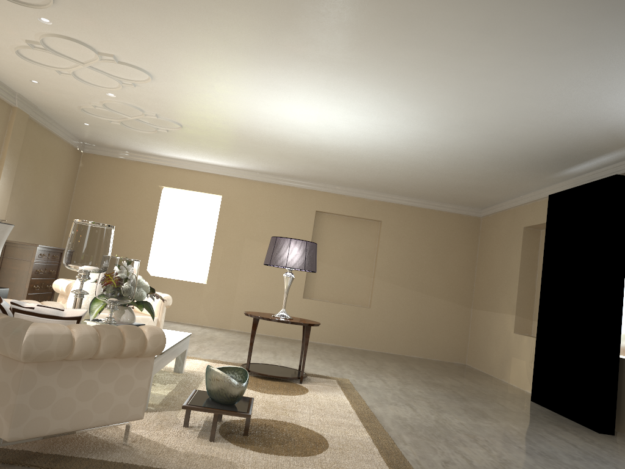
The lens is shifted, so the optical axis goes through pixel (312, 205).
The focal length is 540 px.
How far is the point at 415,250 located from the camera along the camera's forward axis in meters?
8.27

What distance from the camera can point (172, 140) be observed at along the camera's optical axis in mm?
6960

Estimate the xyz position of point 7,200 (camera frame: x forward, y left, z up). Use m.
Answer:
(6.06, 3.42, 0.06)

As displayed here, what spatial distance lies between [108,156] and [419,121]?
5232 mm

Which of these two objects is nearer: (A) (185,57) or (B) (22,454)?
(B) (22,454)

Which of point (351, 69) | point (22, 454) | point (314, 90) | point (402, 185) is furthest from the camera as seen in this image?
point (402, 185)

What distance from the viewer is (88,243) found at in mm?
3091

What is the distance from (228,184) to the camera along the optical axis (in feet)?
26.9

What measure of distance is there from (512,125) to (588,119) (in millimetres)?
578

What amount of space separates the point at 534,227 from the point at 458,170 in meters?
1.42

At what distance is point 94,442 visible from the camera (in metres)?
2.35

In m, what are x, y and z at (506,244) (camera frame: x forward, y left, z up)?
(7.34, -2.63, -0.53)

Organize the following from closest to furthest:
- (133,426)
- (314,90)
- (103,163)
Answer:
(133,426) < (314,90) < (103,163)

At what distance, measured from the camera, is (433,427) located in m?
3.68

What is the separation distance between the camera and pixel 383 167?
665 cm

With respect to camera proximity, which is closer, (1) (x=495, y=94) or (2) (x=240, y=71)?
(1) (x=495, y=94)

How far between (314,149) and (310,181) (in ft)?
6.45

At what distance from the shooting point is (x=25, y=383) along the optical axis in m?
1.85

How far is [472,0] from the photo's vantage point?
2759 mm

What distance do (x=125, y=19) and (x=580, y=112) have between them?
10.8 ft

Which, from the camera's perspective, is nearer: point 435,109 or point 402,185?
point 435,109

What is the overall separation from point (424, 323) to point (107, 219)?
16.3ft

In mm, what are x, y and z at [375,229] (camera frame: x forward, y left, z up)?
(8412, -974, -380)
